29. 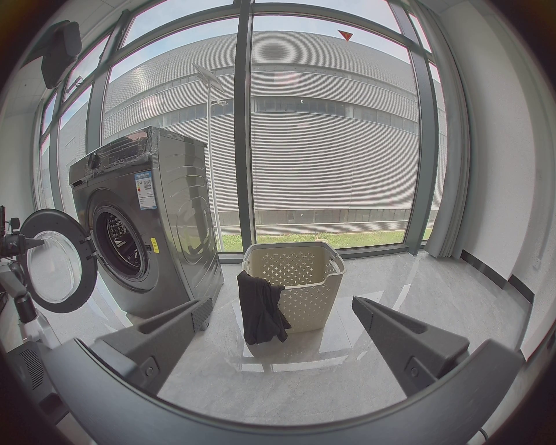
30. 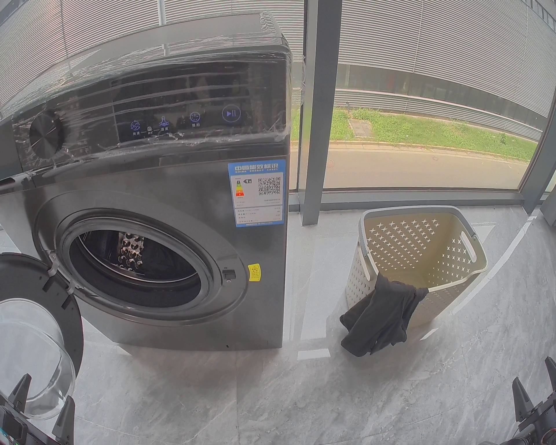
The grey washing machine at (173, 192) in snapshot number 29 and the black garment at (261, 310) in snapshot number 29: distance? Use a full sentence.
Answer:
The estimated distance from the black garment at (261, 310) in snapshot number 29 to the grey washing machine at (173, 192) in snapshot number 29 is 49.8 cm.
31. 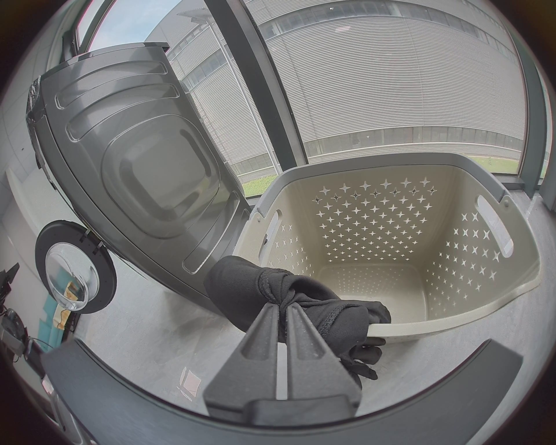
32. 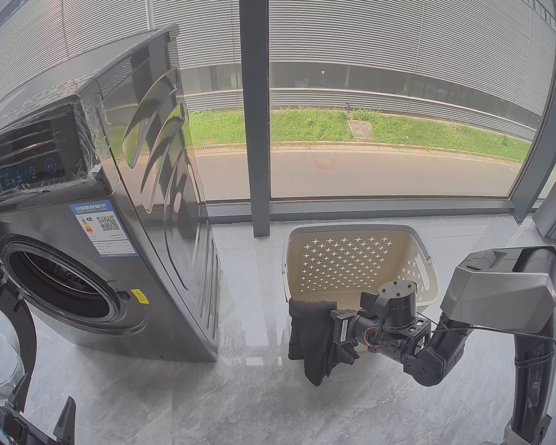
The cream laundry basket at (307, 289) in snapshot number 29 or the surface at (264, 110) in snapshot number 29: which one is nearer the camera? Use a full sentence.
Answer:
Measured from the camera, the closer of the cream laundry basket at (307, 289) in snapshot number 29 and the surface at (264, 110) in snapshot number 29 is the cream laundry basket at (307, 289) in snapshot number 29.
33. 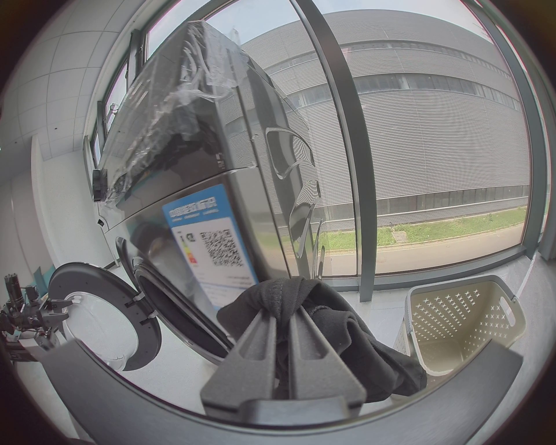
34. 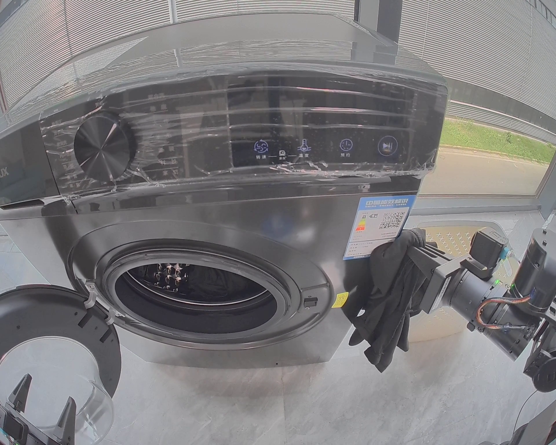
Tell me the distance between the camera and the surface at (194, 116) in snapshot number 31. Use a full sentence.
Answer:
The surface at (194, 116) in snapshot number 31 has a depth from the camera of 34.2 cm.
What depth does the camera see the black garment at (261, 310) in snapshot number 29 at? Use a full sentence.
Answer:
The z-distance from the camera to the black garment at (261, 310) in snapshot number 29 is 46.2 cm.
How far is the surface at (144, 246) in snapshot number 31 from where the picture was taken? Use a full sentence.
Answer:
The surface at (144, 246) in snapshot number 31 appears at a camera distance of 23.1 cm.
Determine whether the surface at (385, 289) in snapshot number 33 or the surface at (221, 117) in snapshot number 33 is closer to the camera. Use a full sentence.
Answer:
Between the surface at (385, 289) in snapshot number 33 and the surface at (221, 117) in snapshot number 33, the one closer to the camera is the surface at (221, 117) in snapshot number 33.
